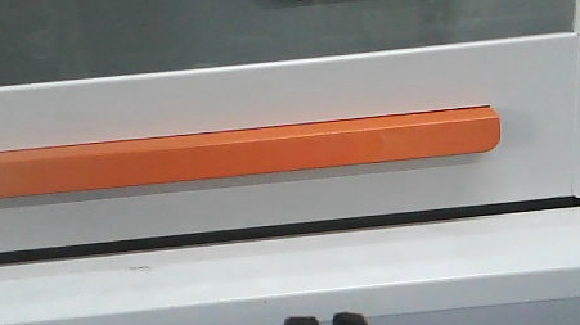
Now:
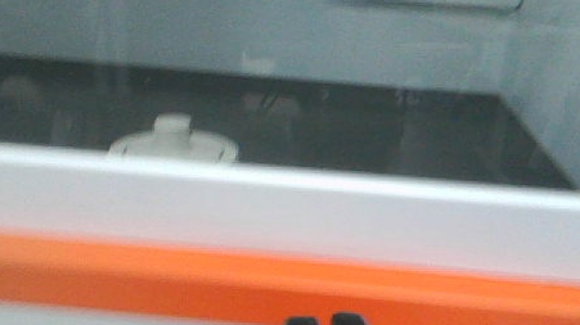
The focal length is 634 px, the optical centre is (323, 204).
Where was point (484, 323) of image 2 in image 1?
[376, 142]
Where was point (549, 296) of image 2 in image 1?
[418, 118]
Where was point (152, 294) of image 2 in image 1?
[146, 166]
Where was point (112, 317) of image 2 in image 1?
[120, 201]
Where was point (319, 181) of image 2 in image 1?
[247, 68]
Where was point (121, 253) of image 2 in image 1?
[119, 145]
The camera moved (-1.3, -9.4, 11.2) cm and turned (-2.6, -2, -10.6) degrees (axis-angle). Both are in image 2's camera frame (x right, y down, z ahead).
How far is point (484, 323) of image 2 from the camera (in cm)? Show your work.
In image 1: (376, 142)
Lens distortion: small
Without the rotation = (376, 142) rotated by (2.6, 2, 10.6) degrees = (412, 126)
Shift in y = 126 - 323 = -197 px
Pixels from centre = 126 - 204 = -78 px
Depth = (focal length × move down - pixels from centre × move ahead) / shift = (634 × (-9.4) - (-78) × 11.2) / (-197) = (-5959.6 - (-873.6)) / (-197) = -5086 / (-197) = 25.8 cm
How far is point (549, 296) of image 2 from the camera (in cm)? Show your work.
In image 1: (418, 118)
Lens distortion: small
Without the rotation = (418, 118) rotated by (2.6, 2, 10.6) degrees = (458, 109)
Shift in y = 109 - 296 = -187 px
Pixels from centre = 109 - 204 = -95 px
Depth = (focal length × move down - pixels from centre × move ahead) / shift = (634 × (-9.4) - (-95) × 11.2) / (-187) = (-5959.6 - (-1064)) / (-187) = -4895.6 / (-187) = 26.2 cm
